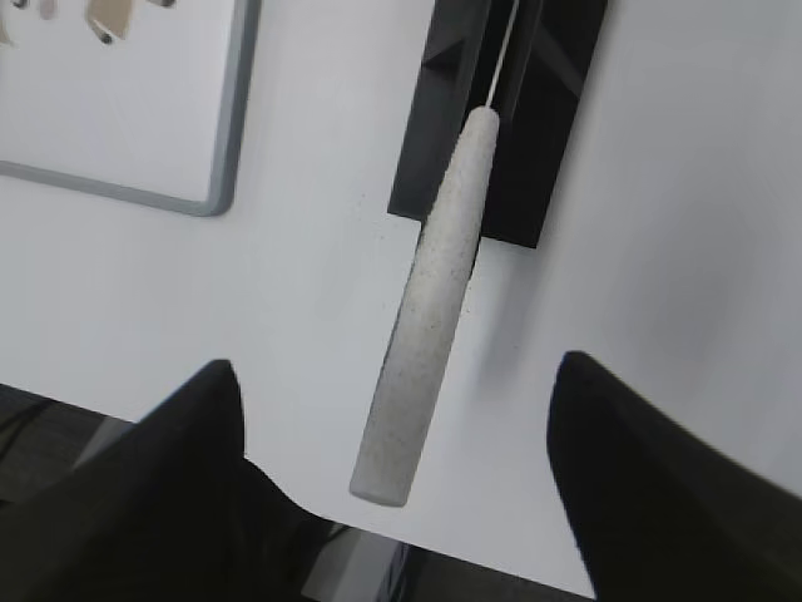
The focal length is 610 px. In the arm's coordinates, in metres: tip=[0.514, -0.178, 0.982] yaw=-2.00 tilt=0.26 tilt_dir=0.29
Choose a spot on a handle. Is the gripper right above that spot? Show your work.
Handle: pixel (425, 315)
Where the gripper would land: (429, 320)
Error right in the picture ≈ -0.001 m
Error up in the picture ≈ 0.002 m
Picture right, in the arm's axes = (cos(yaw), sin(yaw)) = (cos(-2.00), sin(-2.00)) = (-0.416, -0.909)
Picture up, in the arm's axes = (-sin(yaw), cos(yaw)) = (0.909, -0.416)
Move = error right × picture right + error up × picture up = -0.001 × (-0.416, -0.909) + 0.002 × (0.909, -0.416) = (0.002, 0.000) m
Goal = tip + move = (0.514, -0.178) + (0.002, 0.000) = (0.516, -0.178) m
Distance to move = √(0.002² + 0.000²) = 0.002 m
Lined up (within 0.02 m)? 0.002 < 0.02, so yes
